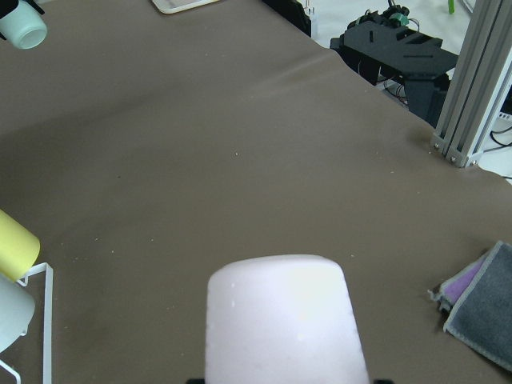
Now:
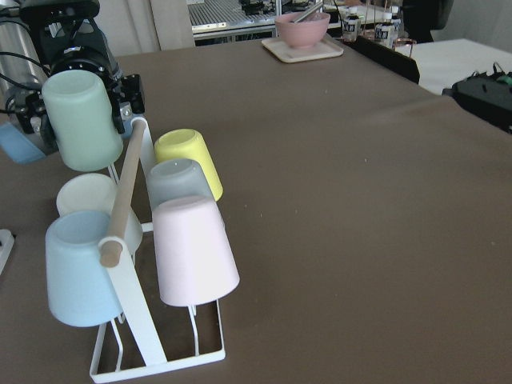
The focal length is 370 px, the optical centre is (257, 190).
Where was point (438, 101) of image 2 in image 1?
[323, 58]
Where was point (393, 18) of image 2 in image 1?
out of view
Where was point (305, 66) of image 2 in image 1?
[187, 17]
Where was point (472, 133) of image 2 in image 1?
[352, 100]
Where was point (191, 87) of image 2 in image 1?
[52, 63]
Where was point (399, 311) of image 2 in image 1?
hidden
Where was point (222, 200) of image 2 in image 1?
[71, 233]
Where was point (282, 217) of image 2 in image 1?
[136, 248]
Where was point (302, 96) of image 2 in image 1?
[178, 64]
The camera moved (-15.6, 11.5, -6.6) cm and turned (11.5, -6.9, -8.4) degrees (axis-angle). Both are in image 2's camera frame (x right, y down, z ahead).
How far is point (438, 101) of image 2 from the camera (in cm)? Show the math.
In image 1: (323, 58)
Lens distortion: small
With the camera's turn undone = (323, 58) rotated by (-11.5, 6.9, 8.4) degrees = (379, 148)
Shift in x = 379 − 438 = -59 px
Pixels from centre = 379 − 257 = 122 px
Depth = (focal length × move right − pixels from centre × move ahead) / shift = (370 × (-15.6) − 122 × (-6.6)) / (-59) = (-5772 − (-805.2)) / (-59) = -4966.8 / (-59) = 84.2 cm
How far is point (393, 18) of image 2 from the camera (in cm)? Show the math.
In image 1: out of view, so can't triangulate
Depth by eye ≈ 123.5 cm
